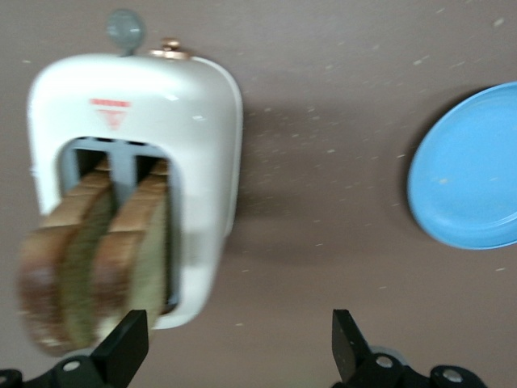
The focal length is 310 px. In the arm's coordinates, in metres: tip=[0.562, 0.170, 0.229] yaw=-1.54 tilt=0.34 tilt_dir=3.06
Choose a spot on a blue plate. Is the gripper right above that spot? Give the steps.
Blue plate: pixel (462, 181)
Where the gripper would land: (259, 167)
Gap right in the picture ≈ 0.242 m
Gap up in the picture ≈ -0.016 m
Picture right, in the arm's axes = (cos(yaw), sin(yaw)) = (cos(-1.54), sin(-1.54)) = (0.031, -1.000)
Picture up, in the arm's axes = (-sin(yaw), cos(yaw)) = (1.000, 0.031)
Move = gap right × picture right + gap up × picture up = 0.242 × (0.031, -1.000) + (-0.016) × (1.000, 0.031) = (-0.008, -0.242) m
Goal = tip + move = (0.562, 0.170) + (-0.008, -0.242) = (0.554, -0.072) m
Length of the move = √((-0.008)² + (-0.242)²) = 0.242 m
Lined up (within 0.02 m)? 0.242 ≥ 0.02, so no
